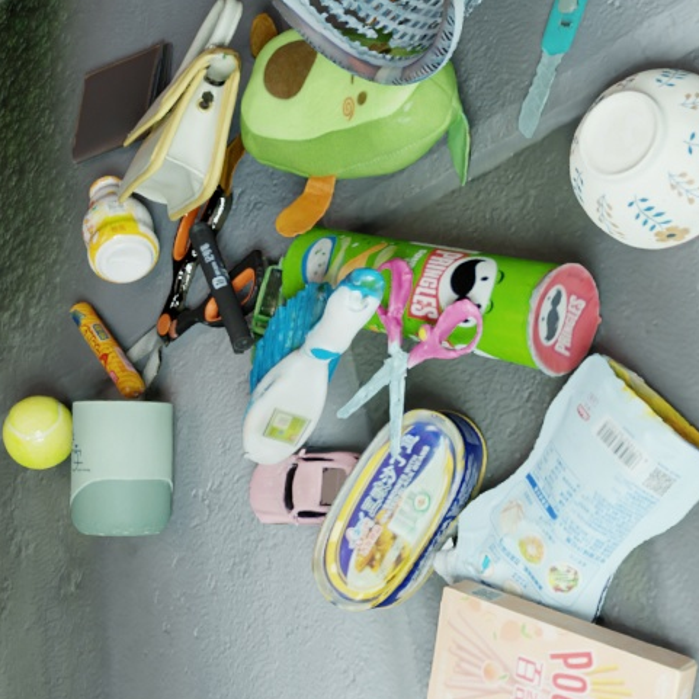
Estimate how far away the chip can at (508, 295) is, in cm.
91.2
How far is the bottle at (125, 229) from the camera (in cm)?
118.4
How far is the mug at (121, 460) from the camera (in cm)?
109.6
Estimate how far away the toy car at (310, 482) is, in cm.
97.5
